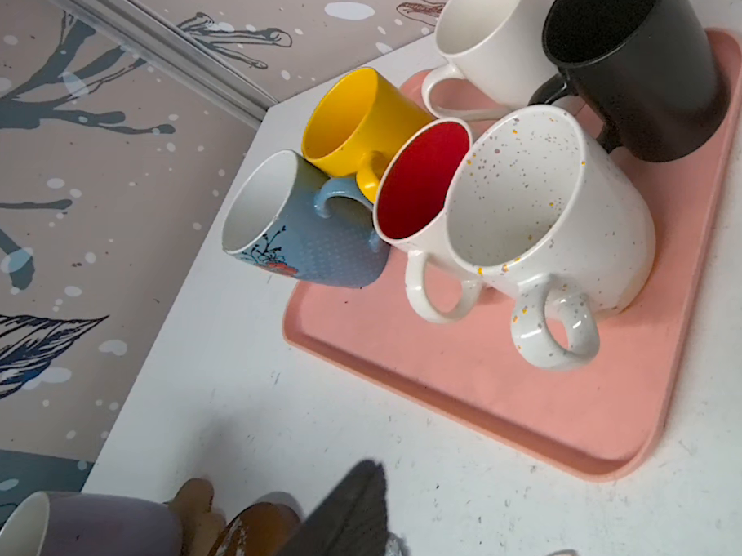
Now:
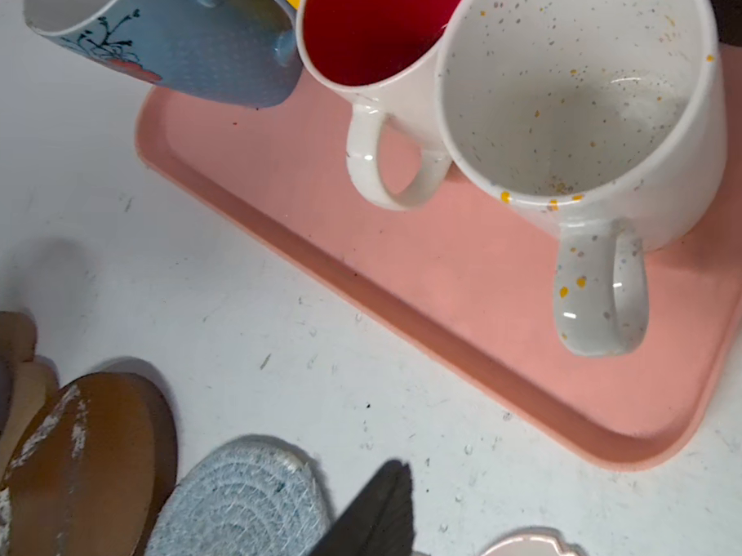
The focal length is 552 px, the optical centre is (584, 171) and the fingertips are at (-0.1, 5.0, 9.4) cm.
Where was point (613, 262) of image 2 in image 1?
[548, 298]
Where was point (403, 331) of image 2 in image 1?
[460, 418]
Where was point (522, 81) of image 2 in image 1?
[511, 214]
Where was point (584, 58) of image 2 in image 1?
[556, 192]
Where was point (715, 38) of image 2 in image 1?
[588, 151]
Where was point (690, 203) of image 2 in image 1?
[621, 266]
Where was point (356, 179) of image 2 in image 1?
[414, 305]
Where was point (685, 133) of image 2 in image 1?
[574, 204]
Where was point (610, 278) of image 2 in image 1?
[545, 304]
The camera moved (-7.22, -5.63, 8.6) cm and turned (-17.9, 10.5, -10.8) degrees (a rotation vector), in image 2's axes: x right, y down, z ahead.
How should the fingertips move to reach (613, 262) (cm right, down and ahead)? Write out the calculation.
Match in image 1: (548, 298)
Lens distortion: small
With the camera's turn undone = (548, 298) rotated by (17.9, -10.5, 10.8) degrees = (438, 106)
Disparity in x = 438 - 613 = -175 px
Pixels from centre = 438 - 584 = -146 px
Depth = (focal length * move right - pixels from centre * move ahead) / disparity = (552 * (-7.22) - (-146) * 8.6) / (-175) = (-3985.44 - (-1255.6)) / (-175) = -2729.84 / (-175) = 15.6 cm
Right of the camera ≈ 0.8 cm
Down from the camera ≈ 2.4 cm
From the fingertips = (right, down, depth) - fingertips = (0.8, 2.4, 15.6) - (-0.1, 5.0, 9.4) = (0.9, -2.6, 6.2) cm
Is that point where the fingertips would close? no
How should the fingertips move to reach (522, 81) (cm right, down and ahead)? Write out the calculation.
Match in image 1: (511, 214)
Lens distortion: small
With the camera's turn undone = (511, 214) rotated by (17.9, -10.5, 10.8) degrees = (410, 12)
Disparity in x = 410 - 522 = -112 px
Pixels from centre = 410 - 584 = -174 px
Depth = (focal length * move right - pixels from centre * move ahead) / disparity = (552 * (-7.22) - (-174) * 8.6) / (-112) = (-3985.44 - (-1496.4)) / (-112) = -2489.04 / (-112) = 22.2 cm
Right of the camera ≈ -2.5 cm
Down from the camera ≈ -3.4 cm
From the fingertips = (right, down, depth) - fingertips = (-2.5, -3.4, 22.2) - (-0.1, 5.0, 9.4) = (-2.4, -8.4, 12.8) cm
Is that point where the fingertips would close? no
